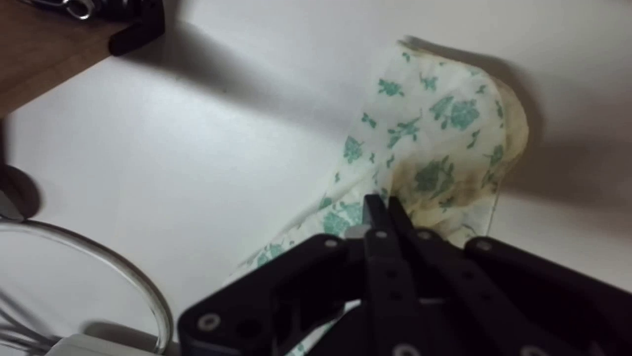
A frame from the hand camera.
Give me the range from the camera to the surface at column 94, row 175. [inches] The surface at column 94, row 175 sits about 10.0 in away.
Any idea how far the cloth at column 434, row 118 is from the surface at column 378, row 323, in inches? Around 5.0 in.
Estimate the distance between the camera and the cloth at column 434, row 118. [inches] It's 7.0 in away.
Between the surface at column 94, row 175 and the surface at column 64, row 20, what's the distance, in inches? 4.5 in or so.
